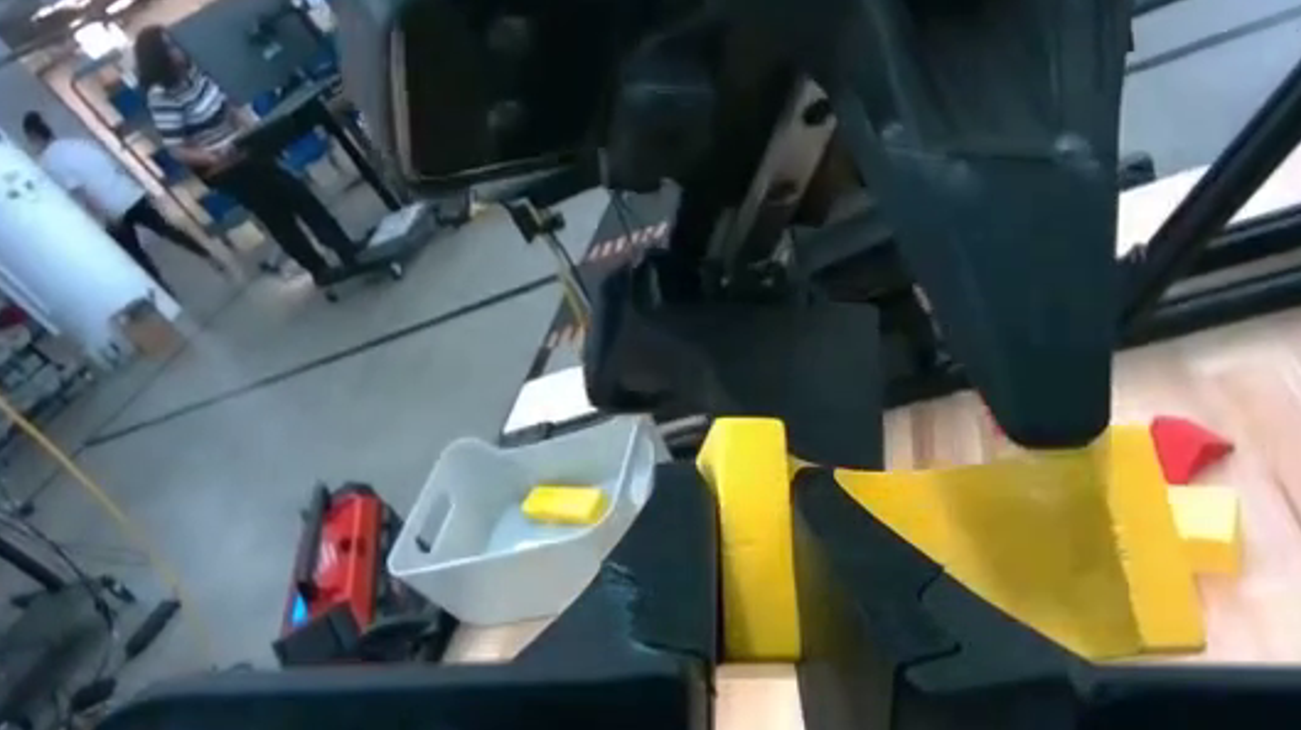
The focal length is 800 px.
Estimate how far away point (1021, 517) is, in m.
0.11
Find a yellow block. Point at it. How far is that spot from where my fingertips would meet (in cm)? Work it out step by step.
Where the fingertips would meet: at (756, 503), depth ≈ 11.0 cm
Yellow block: at (743, 463), depth ≈ 9.9 cm
Forward = object depth − fingertip depth = 9.9 − 11.0 = -1.1 cm
Right of the fingertips ≈ -0.3 cm
Down from the fingertips ≈ -0.7 cm
Total distance = √(forward² + right² + down²) = √((-1.1)² + (-0.3)² + (-0.7)²) = 1.3 cm
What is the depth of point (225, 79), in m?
3.80
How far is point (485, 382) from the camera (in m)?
2.89
